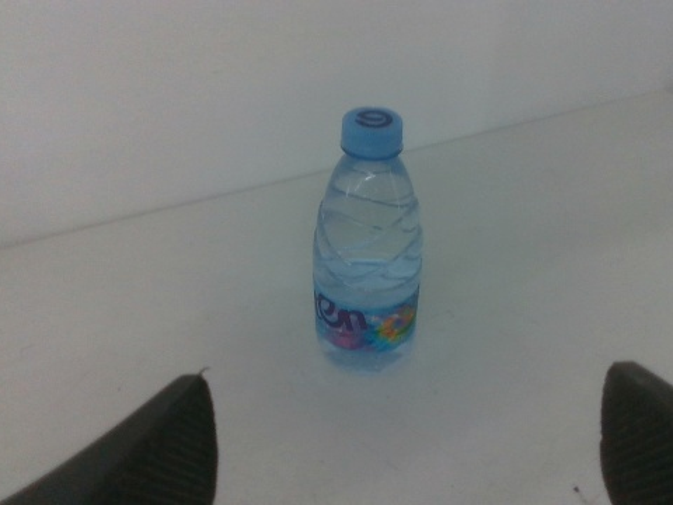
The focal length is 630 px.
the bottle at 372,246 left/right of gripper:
left
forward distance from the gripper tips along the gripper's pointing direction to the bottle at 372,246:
0.211 m
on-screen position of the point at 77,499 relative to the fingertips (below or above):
below
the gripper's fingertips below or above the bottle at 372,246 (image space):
below
